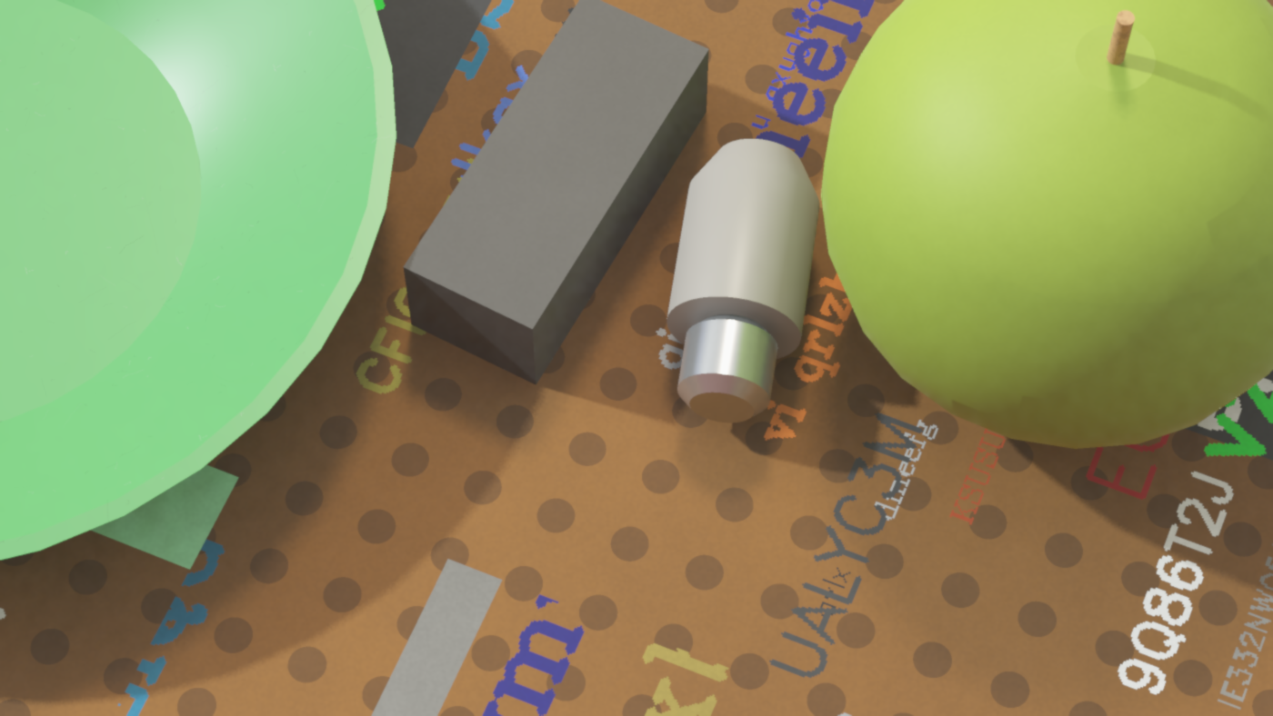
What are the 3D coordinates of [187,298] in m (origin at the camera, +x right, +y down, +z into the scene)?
(-0.073, -0.010, 0.490)

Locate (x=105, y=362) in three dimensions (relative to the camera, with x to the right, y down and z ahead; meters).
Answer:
(-0.085, 0.001, 0.487)

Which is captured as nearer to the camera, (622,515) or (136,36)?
(622,515)

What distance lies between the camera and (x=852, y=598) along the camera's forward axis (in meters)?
0.473

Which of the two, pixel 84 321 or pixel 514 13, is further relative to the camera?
pixel 514 13

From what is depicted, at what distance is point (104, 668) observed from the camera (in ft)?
1.533

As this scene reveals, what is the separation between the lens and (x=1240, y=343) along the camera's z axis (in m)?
0.439

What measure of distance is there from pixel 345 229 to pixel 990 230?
10.7 centimetres

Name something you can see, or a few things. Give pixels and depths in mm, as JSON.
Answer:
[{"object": "plug", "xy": [742, 276], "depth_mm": 475}]

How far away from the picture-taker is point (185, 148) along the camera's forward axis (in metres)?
0.506

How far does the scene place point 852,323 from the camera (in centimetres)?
49.5

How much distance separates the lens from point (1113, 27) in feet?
1.425

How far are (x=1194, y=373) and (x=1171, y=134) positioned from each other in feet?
0.120

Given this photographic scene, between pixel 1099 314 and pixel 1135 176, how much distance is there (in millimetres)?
20

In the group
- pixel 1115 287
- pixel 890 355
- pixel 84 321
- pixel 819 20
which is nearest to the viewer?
pixel 1115 287

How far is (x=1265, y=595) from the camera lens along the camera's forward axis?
1.551 feet

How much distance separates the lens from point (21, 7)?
0.519 metres

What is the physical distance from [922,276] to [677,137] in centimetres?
7.8
